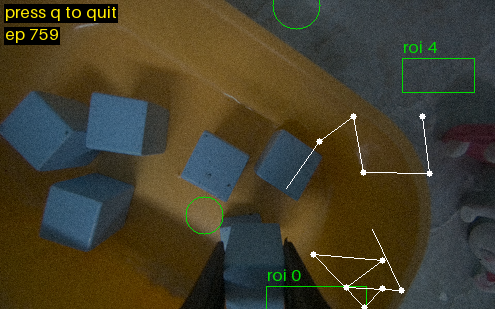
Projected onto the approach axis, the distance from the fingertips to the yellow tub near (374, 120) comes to 0.8 cm.
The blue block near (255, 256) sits 1.6 cm from the gripper's fingertips.
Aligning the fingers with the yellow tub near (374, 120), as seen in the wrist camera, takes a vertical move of 6.7 cm up.
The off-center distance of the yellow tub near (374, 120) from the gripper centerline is 5.0 cm to the right.
